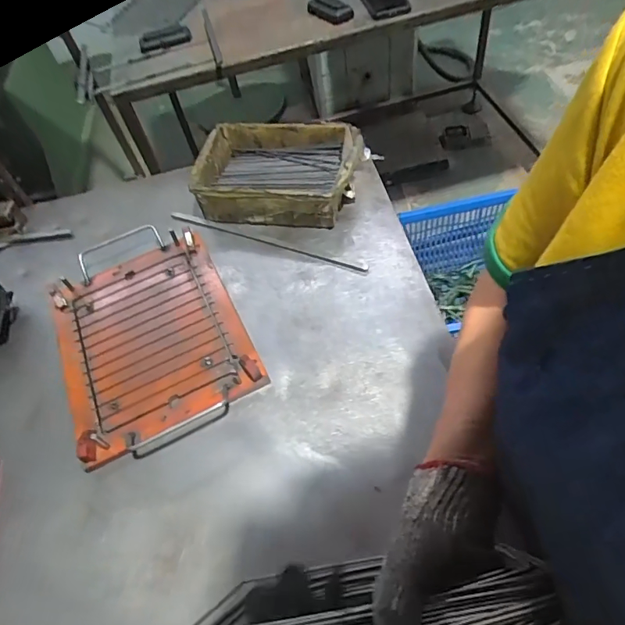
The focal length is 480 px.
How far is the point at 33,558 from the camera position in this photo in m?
0.518

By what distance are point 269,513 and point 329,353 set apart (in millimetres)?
213

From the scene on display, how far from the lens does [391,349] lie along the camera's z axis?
2.083ft

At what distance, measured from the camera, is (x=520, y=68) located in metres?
2.195

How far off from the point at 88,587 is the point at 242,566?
0.549 feet

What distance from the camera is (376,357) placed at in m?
0.631

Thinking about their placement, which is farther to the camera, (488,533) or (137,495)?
(137,495)

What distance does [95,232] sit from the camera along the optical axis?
2.811ft

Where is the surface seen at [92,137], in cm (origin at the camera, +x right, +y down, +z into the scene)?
(-108.3, -86.4, 235.3)

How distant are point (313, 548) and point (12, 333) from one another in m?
0.555

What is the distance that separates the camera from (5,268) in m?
0.847

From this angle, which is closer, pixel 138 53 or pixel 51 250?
pixel 51 250

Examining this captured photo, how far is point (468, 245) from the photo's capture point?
148.9cm

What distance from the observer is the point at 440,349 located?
630 mm

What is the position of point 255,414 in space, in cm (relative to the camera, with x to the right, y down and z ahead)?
(-7.2, 12.9, 60.4)

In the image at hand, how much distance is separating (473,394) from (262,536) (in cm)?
30.1

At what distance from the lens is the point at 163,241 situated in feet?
2.559

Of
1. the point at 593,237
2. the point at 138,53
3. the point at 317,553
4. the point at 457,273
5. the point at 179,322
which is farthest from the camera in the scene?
the point at 457,273

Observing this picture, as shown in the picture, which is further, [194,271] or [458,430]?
[194,271]

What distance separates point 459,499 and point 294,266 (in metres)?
0.472

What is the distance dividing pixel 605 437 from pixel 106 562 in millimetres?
521

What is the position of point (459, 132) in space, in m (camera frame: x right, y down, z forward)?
(0.581, -0.710, 1.883)

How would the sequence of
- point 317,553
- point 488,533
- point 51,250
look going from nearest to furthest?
point 488,533 → point 317,553 → point 51,250
